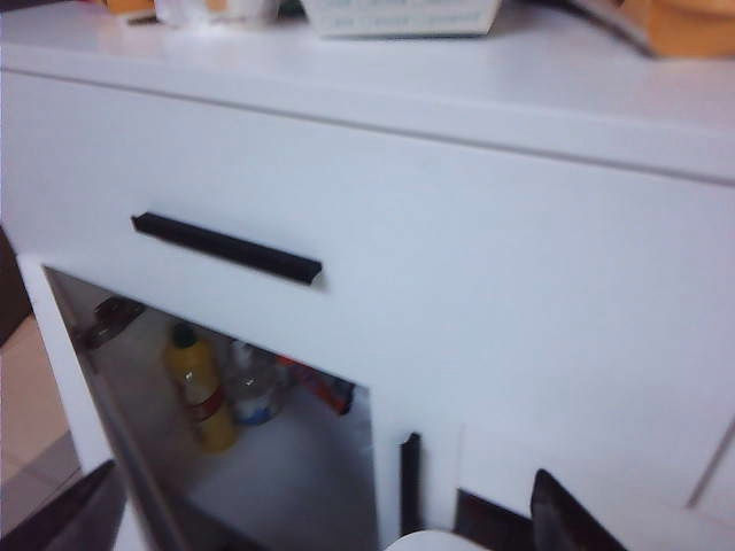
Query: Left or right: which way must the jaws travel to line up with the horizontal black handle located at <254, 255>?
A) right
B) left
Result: B
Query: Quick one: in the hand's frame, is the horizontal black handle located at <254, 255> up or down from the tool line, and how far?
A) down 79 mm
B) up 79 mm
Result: A
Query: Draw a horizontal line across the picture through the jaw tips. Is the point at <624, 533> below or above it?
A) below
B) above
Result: A
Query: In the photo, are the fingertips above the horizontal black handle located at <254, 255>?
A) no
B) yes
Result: A
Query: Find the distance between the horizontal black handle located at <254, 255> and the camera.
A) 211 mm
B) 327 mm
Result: B
